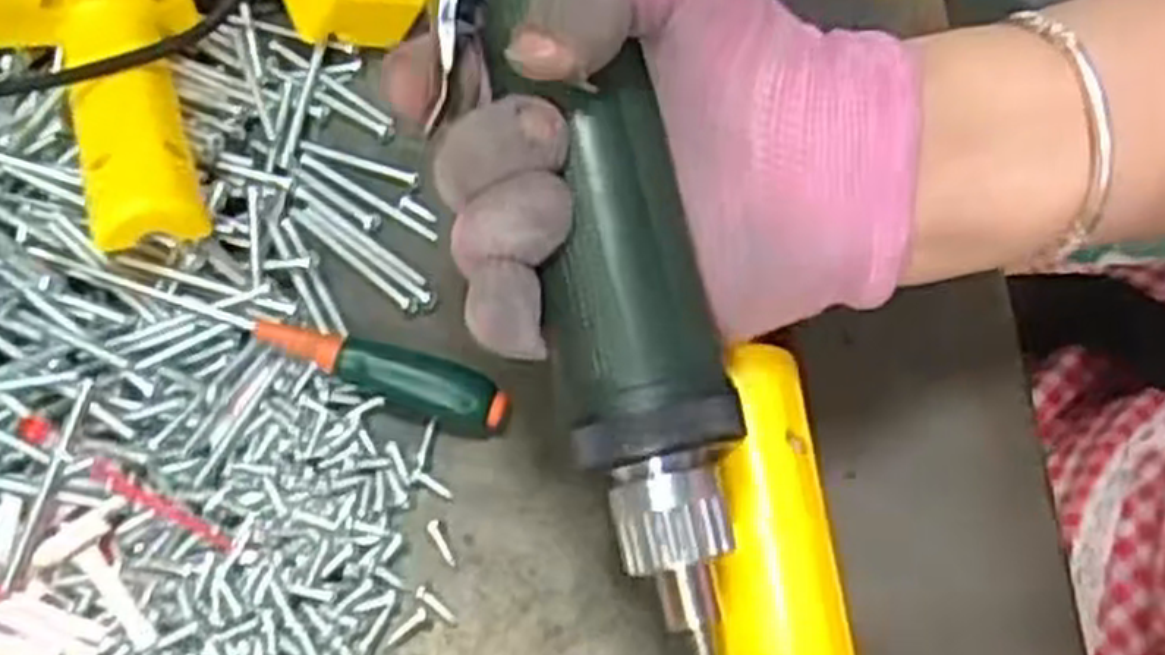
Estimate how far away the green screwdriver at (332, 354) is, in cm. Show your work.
Opposite edges: (103, 274), (490, 435)
Real size across the line of sight ≈ 12.5 cm
Size in pixels = √((490 - 103)² + (435 - 274)²) = 419 px
Focal length ≈ 1150 px
Depth = focal length × real size / size in pixels = 1150 × 12.5 / 419 = 34.3 cm
